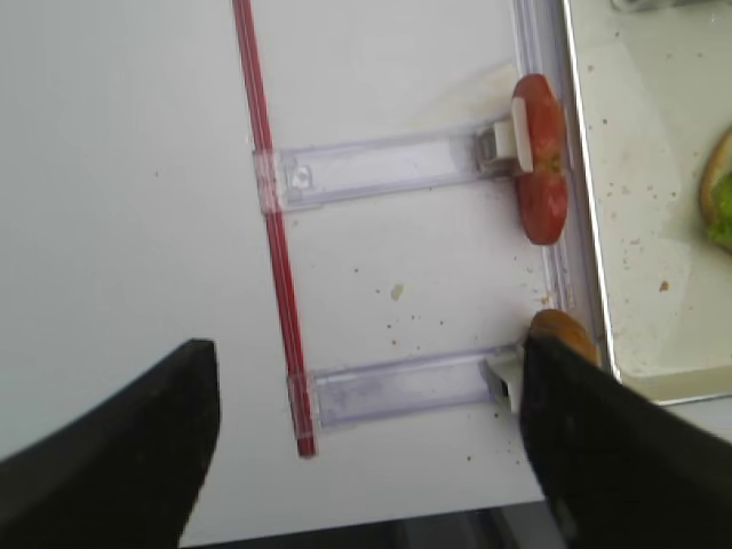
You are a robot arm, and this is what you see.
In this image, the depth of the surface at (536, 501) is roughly 35 cm.
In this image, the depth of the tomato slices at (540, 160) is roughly 29 cm.
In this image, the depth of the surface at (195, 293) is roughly 35 cm.
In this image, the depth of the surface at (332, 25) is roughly 34 cm.
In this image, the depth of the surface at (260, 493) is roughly 35 cm.
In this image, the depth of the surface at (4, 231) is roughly 34 cm.
